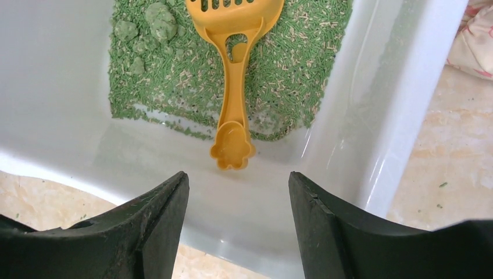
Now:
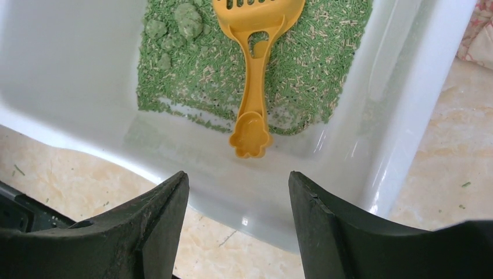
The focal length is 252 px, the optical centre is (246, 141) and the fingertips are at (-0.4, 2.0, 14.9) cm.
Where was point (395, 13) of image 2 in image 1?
[375, 15]
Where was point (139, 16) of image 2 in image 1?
[106, 16]
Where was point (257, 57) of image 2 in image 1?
[236, 61]
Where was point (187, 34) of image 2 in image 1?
[160, 37]
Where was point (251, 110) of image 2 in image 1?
[232, 119]
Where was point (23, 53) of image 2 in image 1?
out of view
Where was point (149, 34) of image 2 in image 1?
[119, 36]
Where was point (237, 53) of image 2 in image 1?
[215, 56]
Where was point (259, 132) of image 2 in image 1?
[241, 143]
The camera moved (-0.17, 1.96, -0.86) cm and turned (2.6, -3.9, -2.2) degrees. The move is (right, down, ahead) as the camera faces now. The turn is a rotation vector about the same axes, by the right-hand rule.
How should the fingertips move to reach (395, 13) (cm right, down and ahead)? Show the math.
Same point in image 1: (375, 15)
Lens distortion: small
With the camera's turn undone = (375, 15) rotated by (-2.6, 3.9, 2.2) degrees = (399, 30)
Shift in y = 30 − 13 = 17 px
Pixels from centre = 30 − 141 = -111 px
Depth = (focal length × move down − pixels from centre × move ahead) ÷ shift = (252 × 1.96 − (-111) × (-0.86)) ÷ 17 = (493.92 − 95.46) ÷ 17 = 398.46 ÷ 17 = 23.4 cm
Right of the camera ≈ 14.0 cm
Down from the camera ≈ -12.1 cm
From the fingertips = (right, down, depth) − fingertips = (14.0, -12.1, 23.4) − (-0.4, 2.0, 14.9) = (14.4, -14.1, 8.5) cm
Would the fingertips close on that exact spot? no
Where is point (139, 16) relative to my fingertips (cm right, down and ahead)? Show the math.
Same point in image 1: (106, 16)
Lens distortion: small
With the camera's turn undone = (106, 16) rotated by (-2.6, 3.9, 2.2) degrees = (135, 29)
Shift in y = 29 − 16 = 13 px
Pixels from centre = 29 − 141 = -112 px
Depth = (focal length × move down − pixels from centre × move ahead) ÷ shift = (252 × 1.96 − (-112) × (-0.86)) ÷ 13 = (493.92 − 96.32) ÷ 13 = 397.6 ÷ 13 = 30.6 cm
Right of the camera ≈ -13.2 cm
Down from the camera ≈ -15.3 cm
From the fingertips = (right, down, depth) − fingertips = (-13.2, -15.3, 30.6) − (-0.4, 2.0, 14.9) = (-12.8, -17.3, 15.7) cm
Would the fingertips close on that exact spot? no
